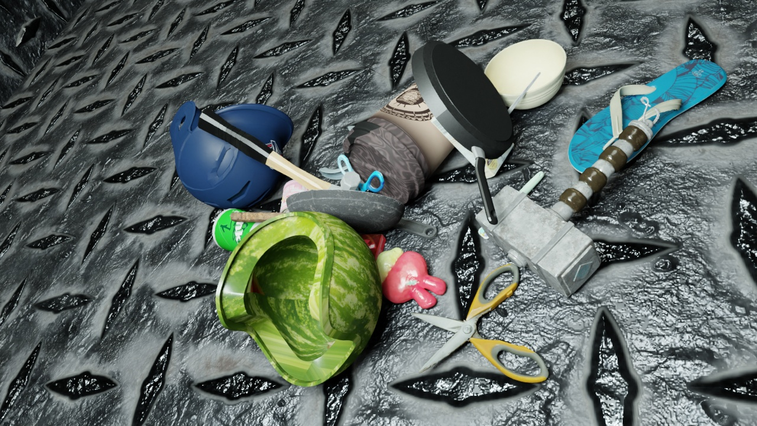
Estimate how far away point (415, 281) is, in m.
0.873
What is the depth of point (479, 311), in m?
0.795
